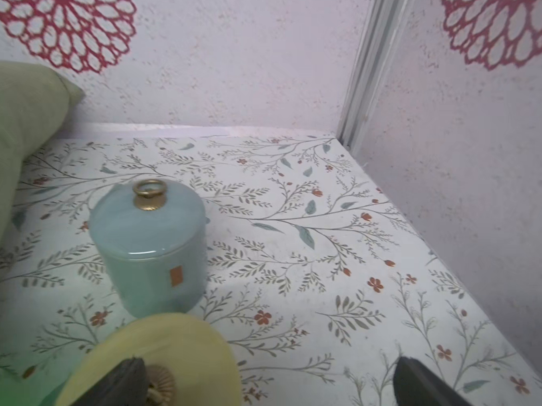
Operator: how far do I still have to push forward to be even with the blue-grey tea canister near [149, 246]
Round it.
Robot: Approx. 9 cm.
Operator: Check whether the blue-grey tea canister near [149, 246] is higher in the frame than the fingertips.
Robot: Yes.
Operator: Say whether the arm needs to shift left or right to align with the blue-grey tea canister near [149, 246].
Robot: For the blue-grey tea canister near [149, 246], it's left.
